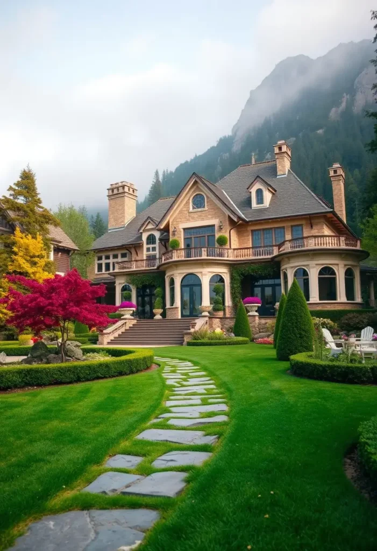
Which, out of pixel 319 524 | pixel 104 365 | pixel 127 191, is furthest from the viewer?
pixel 127 191

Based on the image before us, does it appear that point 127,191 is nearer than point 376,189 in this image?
No

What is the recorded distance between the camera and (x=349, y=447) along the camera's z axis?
15.8ft

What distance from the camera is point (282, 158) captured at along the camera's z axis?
3269 centimetres

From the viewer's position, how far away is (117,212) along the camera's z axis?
136 ft

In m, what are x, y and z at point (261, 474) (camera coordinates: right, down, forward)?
(0.70, 1.91, 3.95)

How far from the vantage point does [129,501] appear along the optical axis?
11.5 feet

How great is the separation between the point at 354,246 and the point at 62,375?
21.4 meters

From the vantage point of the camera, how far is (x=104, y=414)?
6699mm

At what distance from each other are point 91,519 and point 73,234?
55702 millimetres

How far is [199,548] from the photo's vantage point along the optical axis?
8.98 feet

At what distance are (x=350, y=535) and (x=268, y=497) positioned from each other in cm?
73

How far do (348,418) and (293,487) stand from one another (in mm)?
2788

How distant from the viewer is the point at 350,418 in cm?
602

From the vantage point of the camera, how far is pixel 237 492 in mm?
3547

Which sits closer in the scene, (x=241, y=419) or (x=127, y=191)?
(x=241, y=419)

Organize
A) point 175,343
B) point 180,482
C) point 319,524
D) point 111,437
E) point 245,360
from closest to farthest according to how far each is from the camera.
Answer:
point 319,524 < point 180,482 < point 111,437 < point 245,360 < point 175,343

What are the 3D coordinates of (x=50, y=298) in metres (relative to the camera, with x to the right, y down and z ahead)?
(-3.80, 0.63, 11.30)

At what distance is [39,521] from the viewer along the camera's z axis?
328 cm

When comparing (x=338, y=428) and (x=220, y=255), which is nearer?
(x=338, y=428)

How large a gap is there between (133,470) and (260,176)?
30724 millimetres

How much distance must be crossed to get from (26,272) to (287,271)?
18.0 meters

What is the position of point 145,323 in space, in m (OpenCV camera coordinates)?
(-2.92, 3.27, 27.94)
